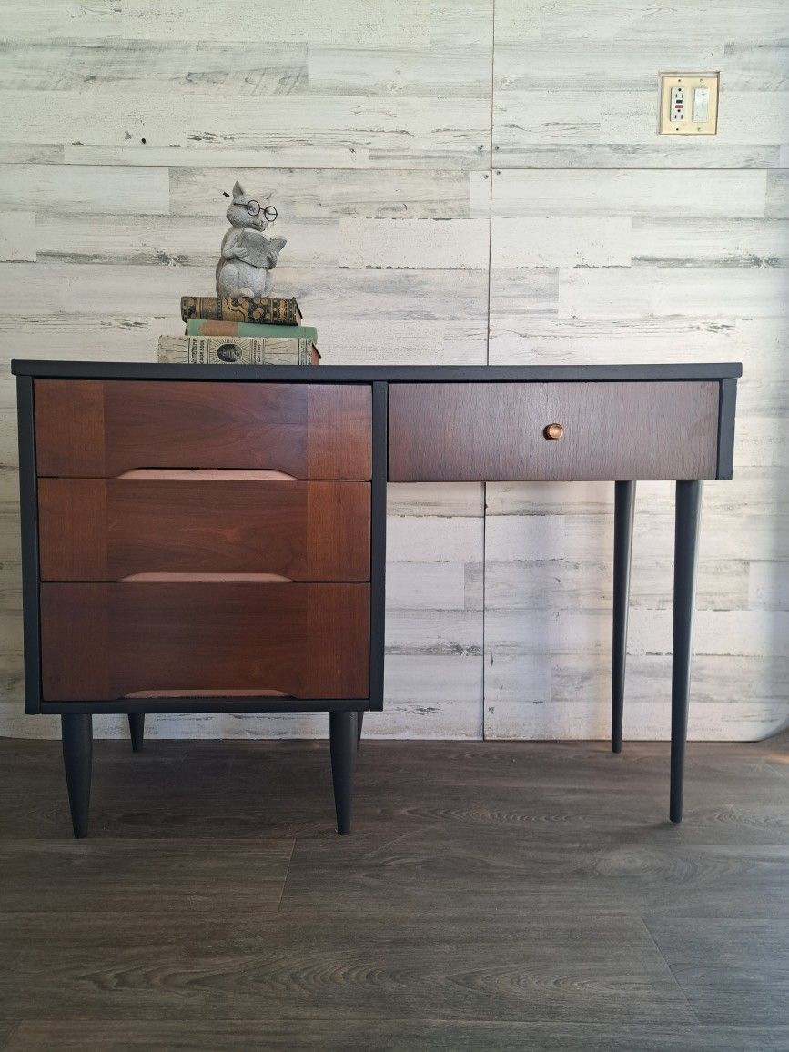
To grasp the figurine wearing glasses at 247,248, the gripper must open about 0.1 m.
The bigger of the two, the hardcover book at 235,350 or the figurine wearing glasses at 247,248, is the hardcover book.
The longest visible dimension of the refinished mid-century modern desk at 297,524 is 1.1 m.
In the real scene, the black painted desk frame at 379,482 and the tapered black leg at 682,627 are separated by 0.6 m, point to point.
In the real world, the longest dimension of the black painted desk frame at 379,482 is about 1.1 m.
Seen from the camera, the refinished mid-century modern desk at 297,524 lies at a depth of 1.4 m.
